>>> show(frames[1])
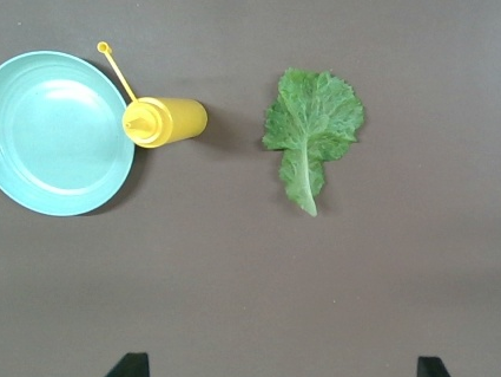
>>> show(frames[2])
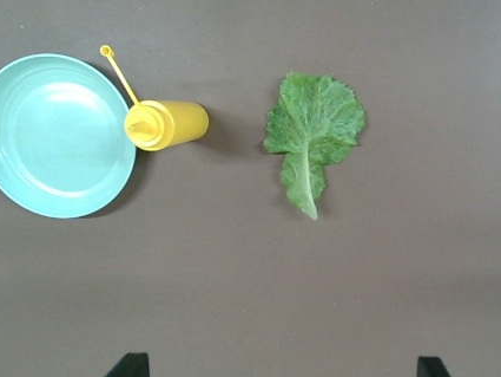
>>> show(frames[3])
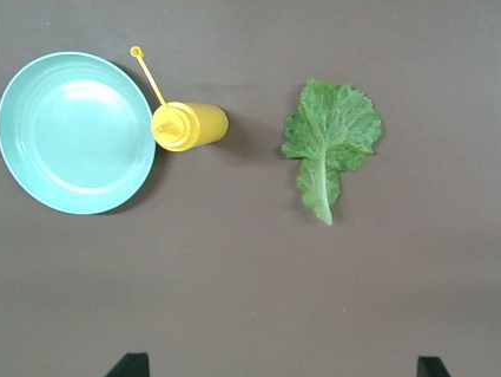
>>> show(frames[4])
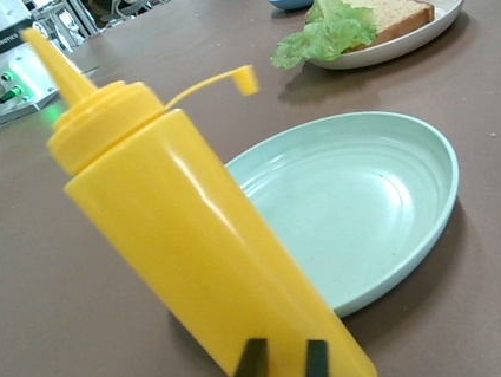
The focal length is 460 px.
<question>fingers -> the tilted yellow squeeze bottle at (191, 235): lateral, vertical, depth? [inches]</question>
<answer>left 1.2 in, up 2.0 in and back 0.3 in</answer>
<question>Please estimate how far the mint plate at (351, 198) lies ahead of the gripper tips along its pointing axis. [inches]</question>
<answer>5.7 in</answer>
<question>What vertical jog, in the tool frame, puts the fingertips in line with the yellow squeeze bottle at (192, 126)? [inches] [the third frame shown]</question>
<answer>up 3.9 in</answer>
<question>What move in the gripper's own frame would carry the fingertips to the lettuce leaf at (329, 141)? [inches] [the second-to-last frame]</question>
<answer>right 1.1 in, up 3.4 in and forward 16.1 in</answer>
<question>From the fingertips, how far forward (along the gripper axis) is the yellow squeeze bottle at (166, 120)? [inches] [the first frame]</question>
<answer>11.0 in</answer>
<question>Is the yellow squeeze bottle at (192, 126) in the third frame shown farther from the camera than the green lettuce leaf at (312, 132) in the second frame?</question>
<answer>no</answer>
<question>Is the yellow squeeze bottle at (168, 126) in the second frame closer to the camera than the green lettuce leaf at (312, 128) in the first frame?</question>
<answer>yes</answer>
